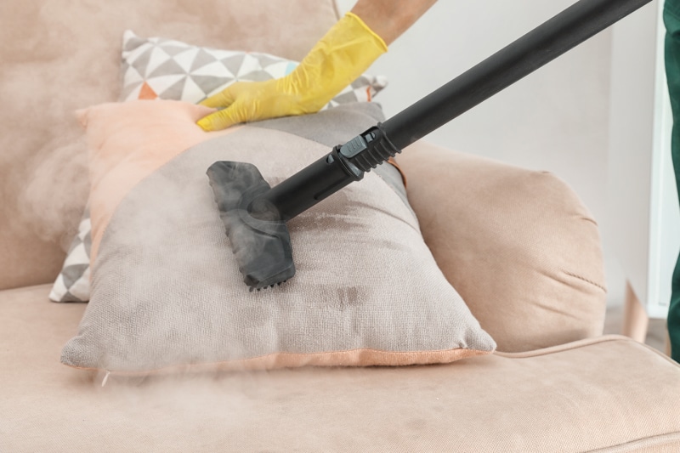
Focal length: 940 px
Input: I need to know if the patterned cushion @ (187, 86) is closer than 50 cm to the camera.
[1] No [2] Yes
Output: [1]
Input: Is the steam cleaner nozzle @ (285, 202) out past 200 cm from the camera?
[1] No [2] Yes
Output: [1]
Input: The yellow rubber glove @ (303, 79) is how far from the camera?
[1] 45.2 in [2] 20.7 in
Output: [1]
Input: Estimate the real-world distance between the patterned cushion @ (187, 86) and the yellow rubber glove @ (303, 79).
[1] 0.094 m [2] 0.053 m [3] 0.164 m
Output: [3]
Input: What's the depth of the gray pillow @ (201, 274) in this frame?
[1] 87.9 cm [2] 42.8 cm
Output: [1]
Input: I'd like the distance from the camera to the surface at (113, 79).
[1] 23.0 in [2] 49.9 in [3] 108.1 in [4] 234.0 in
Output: [2]
